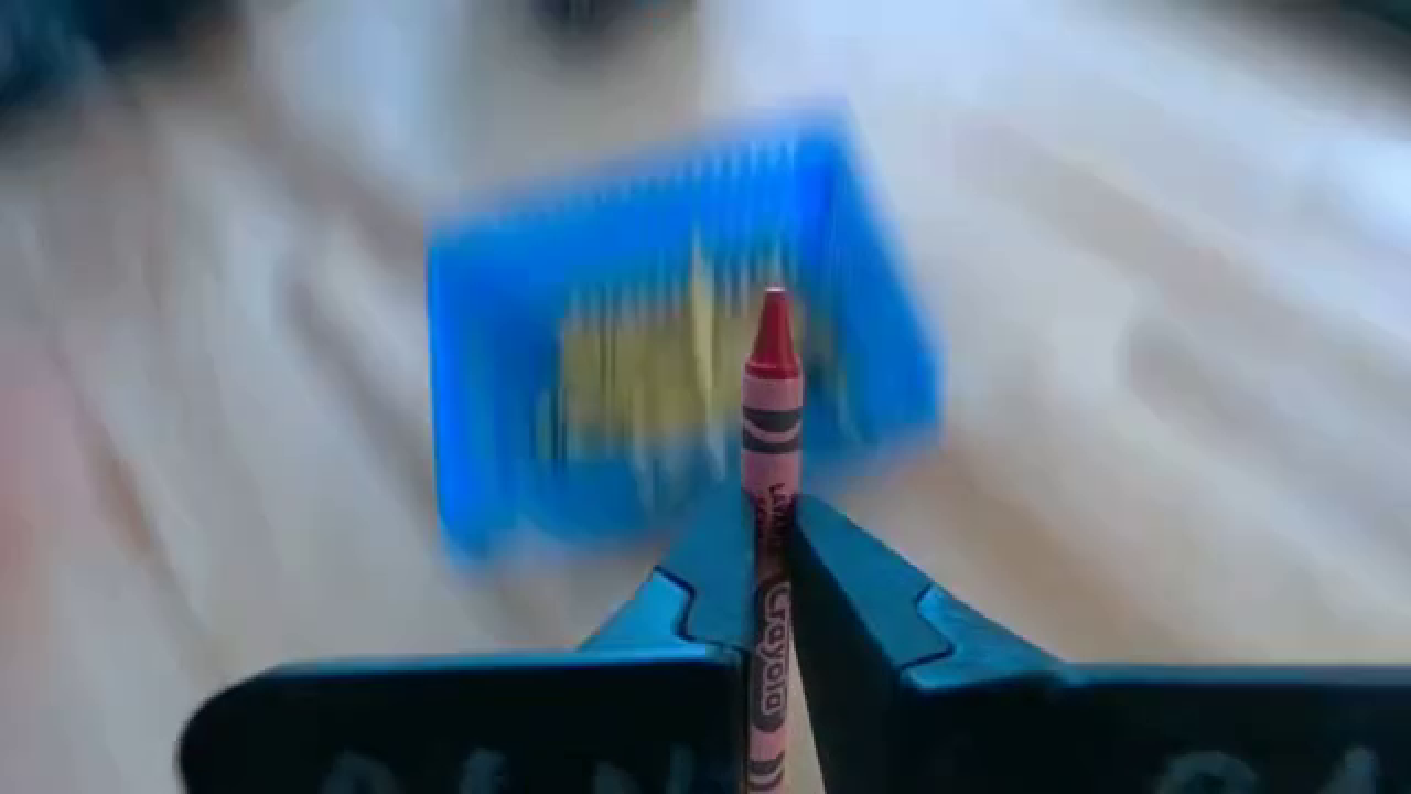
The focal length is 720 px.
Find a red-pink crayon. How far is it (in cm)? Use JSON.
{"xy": [772, 398], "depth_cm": 9.3}
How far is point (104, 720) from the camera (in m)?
0.257
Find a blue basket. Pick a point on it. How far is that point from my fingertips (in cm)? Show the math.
Where the fingertips would meet: at (786, 521), depth ≈ 10.9 cm
Blue basket: at (596, 285), depth ≈ 28.0 cm
Ahead = object depth − fingertip depth = 28.0 − 10.9 = 17.1 cm
Right of the fingertips ≈ -5.7 cm
Down from the fingertips ≈ -6.3 cm
Distance = √(ahead² + right² + down²) = √(17.1² + (-5.7)² + (-6.3)²) = 19.1 cm
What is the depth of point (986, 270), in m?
0.273
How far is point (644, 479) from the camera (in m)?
0.252
